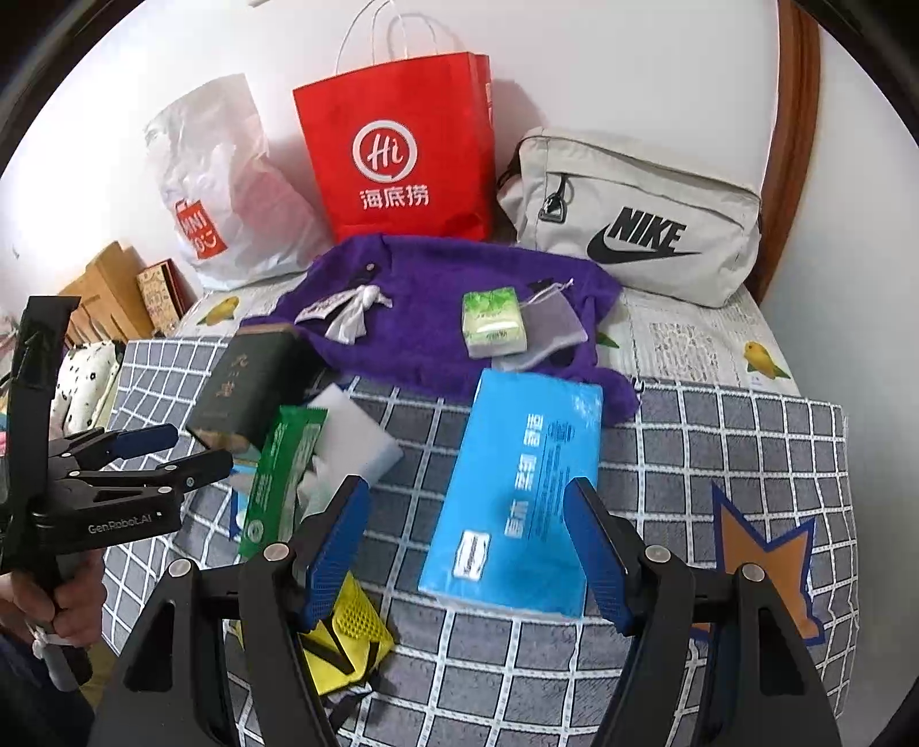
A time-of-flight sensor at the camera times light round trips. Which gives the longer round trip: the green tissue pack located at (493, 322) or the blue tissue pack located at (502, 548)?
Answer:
the green tissue pack
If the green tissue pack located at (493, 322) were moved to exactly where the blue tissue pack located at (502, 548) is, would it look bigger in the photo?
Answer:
yes
